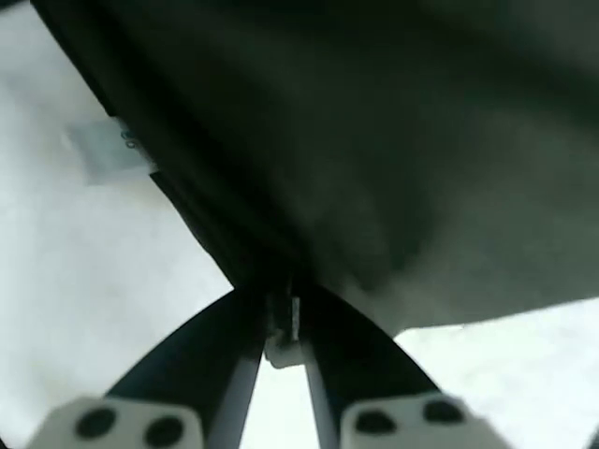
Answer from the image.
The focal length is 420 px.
Depth comparison of the spot at <284, 210> and the spot at <568, 338>: the farther is the spot at <568, 338>.
From the viewpoint of this photo, the spot at <364, 187> is 127 mm away.
From the lens, the spot at <431, 303> is about 145 mm away.
The distance between the lens and the spot at <133, 416> is 73 mm.
The segment joining the spot at <369, 195> and the spot at <431, 303> has a length of 46 mm.
The 3D distance between the spot at <133, 416> and the spot at <410, 39> comes to 102 mm.
Relative to the camera, the spot at <410, 39> sits at a depth of 105 mm.
The image puts the spot at <369, 195> at a depth of 128 mm.
